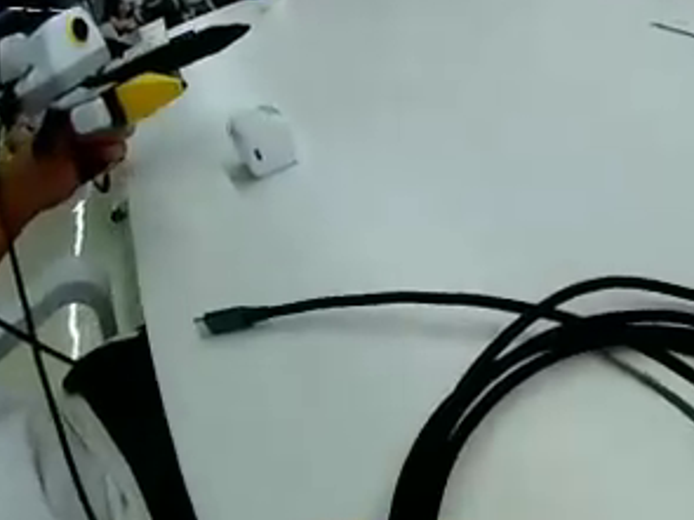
- The spot at pixel x=222, y=351 or the spot at pixel x=52, y=102: which one is farther away from the camera? Tell me briefly.
- The spot at pixel x=52, y=102 is the more distant one.
- The spot at pixel x=149, y=12 or the spot at pixel x=351, y=201: which one is farther away from the camera? Tell me briefly.
- The spot at pixel x=149, y=12 is the more distant one.
- The spot at pixel x=492, y=31 or the spot at pixel x=563, y=455: which one is farther away from the camera? Tell me briefly.
- The spot at pixel x=492, y=31 is the more distant one.
- What distance separates the spot at pixel x=499, y=276 from the camera? Tell me briefly.
- Roughly 7.8 inches from the viewpoint.
- What distance is there between the spot at pixel x=149, y=12 and the spot at pixel x=499, y=276? Tell me briefly.
- It's about 216.0 inches.
- What's the distance between the spot at pixel x=351, y=201 and the spot at pixel x=52, y=102? Tell me briefly.
- I'd say 11.7 inches.
- What's the length of the vector from the spot at pixel x=492, y=31 to the spot at pixel x=222, y=351? Tell me briefly.
- Close to 18.8 inches.
